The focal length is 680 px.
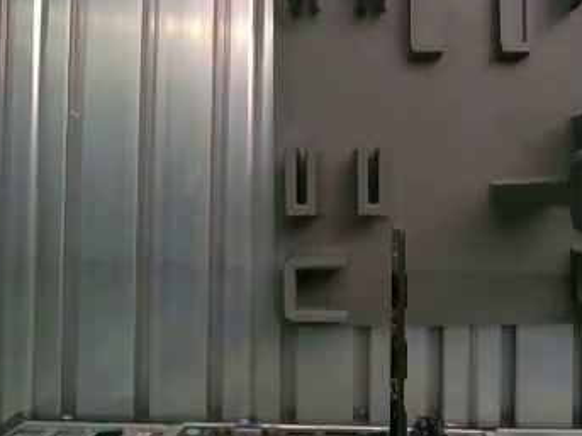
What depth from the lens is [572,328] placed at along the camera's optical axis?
352mm

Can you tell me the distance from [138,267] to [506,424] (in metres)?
0.215

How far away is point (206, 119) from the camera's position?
1.199 ft

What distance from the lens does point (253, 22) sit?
0.362 meters

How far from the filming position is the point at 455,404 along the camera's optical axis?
0.360 metres

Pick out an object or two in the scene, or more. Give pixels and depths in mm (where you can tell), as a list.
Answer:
- plate (489, 133): 348 mm
- ram (397, 319)

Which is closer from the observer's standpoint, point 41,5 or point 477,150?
point 477,150

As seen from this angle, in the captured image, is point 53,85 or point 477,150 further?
point 53,85

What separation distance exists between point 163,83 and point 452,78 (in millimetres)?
155

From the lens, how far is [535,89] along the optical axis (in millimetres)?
345

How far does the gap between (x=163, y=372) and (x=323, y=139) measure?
0.494ft

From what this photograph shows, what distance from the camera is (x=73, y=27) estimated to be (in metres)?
0.370

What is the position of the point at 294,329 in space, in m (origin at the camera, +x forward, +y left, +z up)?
(0.364, -0.002, -0.059)

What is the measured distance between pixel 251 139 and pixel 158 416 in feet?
0.512

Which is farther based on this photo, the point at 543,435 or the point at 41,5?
the point at 41,5

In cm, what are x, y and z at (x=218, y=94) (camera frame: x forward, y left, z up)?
(36.5, 3.9, 6.7)

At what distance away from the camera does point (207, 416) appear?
370mm

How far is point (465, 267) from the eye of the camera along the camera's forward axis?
352 millimetres
